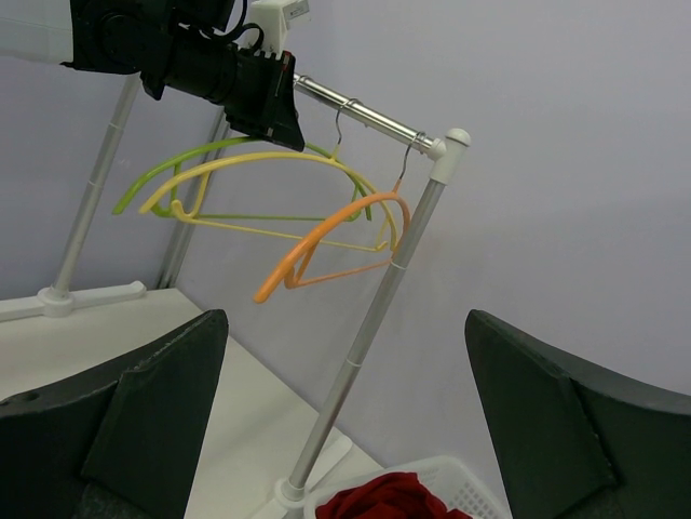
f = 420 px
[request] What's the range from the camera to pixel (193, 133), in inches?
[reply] The camera is 35.0 inches from pixel (193, 133).
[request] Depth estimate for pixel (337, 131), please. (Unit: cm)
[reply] 80.6 centimeters, roughly.
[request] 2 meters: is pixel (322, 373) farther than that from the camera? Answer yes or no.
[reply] no
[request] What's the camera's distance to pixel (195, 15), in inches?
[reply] Somewhere near 14.7 inches.
